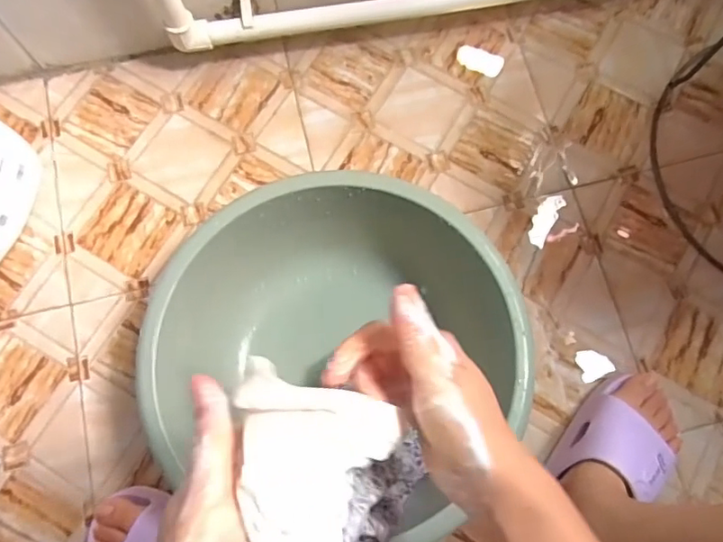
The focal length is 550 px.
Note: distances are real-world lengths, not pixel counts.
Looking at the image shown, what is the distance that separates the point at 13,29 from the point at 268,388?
602 mm

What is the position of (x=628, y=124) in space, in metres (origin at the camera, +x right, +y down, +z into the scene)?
(0.329, -0.180, 0.665)

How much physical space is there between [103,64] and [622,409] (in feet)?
2.341

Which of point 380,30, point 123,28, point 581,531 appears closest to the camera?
point 581,531

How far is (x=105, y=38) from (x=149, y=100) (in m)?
0.080

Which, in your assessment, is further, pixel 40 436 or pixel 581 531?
pixel 40 436

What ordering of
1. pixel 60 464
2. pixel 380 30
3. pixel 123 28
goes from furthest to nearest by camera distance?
pixel 380 30 > pixel 123 28 > pixel 60 464

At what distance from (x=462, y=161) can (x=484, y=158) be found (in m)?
0.028

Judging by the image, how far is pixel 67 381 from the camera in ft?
1.983

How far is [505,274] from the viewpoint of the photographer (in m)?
0.498

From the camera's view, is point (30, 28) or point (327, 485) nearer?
point (327, 485)

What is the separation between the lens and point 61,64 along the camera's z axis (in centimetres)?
68.8

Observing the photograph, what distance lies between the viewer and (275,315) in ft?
2.022

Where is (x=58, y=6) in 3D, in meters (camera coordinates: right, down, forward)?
(-0.330, -0.288, 0.615)

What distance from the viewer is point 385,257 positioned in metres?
0.613

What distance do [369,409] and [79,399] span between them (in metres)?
0.435

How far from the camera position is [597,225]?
63.8 cm

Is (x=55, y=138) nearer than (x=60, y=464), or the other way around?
(x=60, y=464)

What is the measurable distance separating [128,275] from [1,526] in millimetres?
278

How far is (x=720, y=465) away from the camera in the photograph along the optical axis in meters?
0.567

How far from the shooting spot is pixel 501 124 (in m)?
0.672

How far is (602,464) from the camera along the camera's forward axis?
0.501 meters

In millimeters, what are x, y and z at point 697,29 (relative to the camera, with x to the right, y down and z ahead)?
(432, -311, 691)
